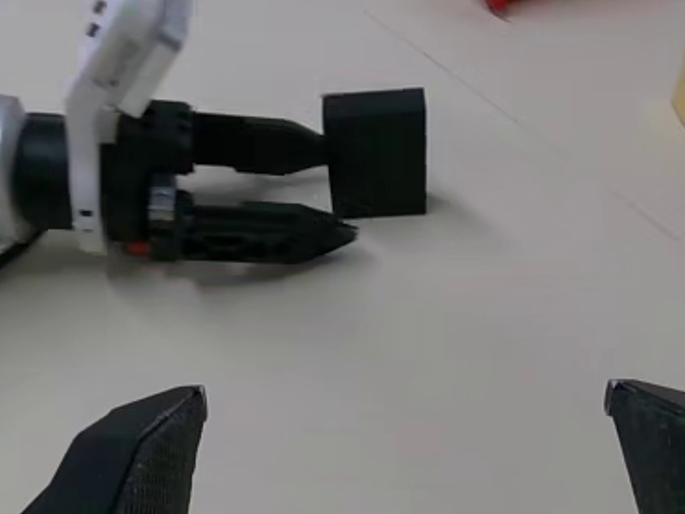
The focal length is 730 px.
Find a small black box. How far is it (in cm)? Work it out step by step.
Pixel: (373, 130)
Endpoints: (373, 93), (379, 214)
Apparent span = √((379 − 373)² + (214 − 93)²) = 121 px
Physical span ≈ 5.4 cm
Depth = focal length × physical span ÷ apparent span = 730 × 5.4 ÷ 121 = 32.6 cm
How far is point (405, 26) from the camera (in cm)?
48.7
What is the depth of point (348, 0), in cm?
52.7
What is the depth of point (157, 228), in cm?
28.9
